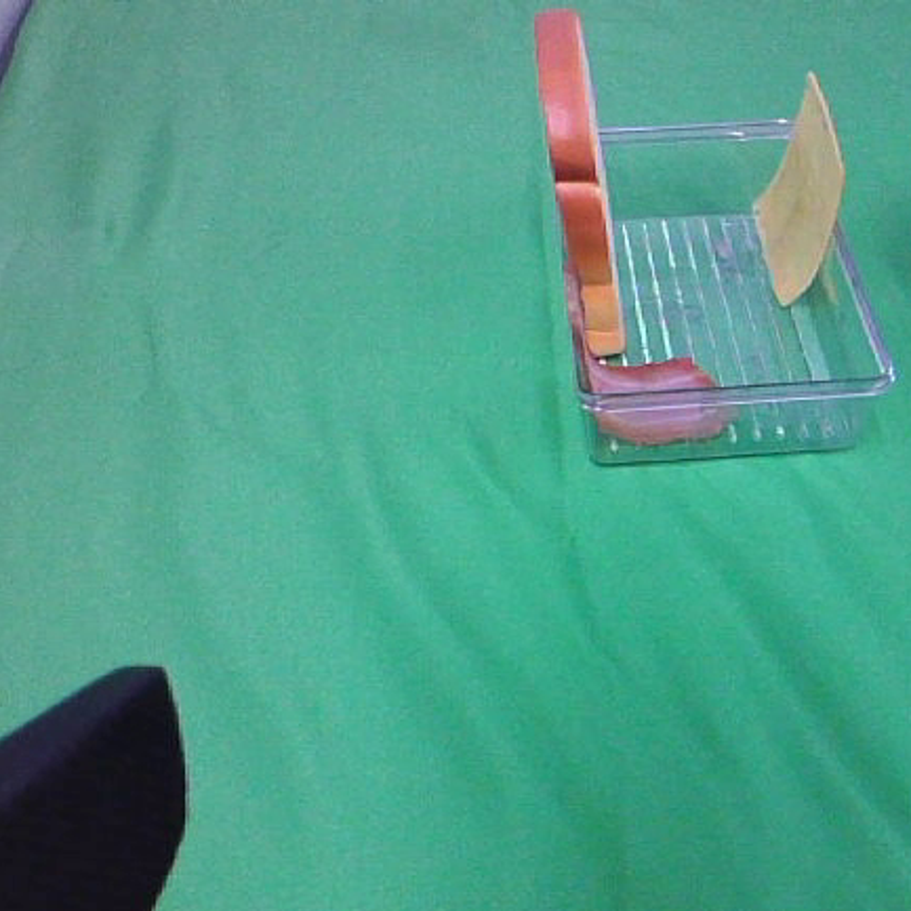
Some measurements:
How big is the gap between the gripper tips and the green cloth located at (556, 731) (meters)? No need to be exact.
0.27

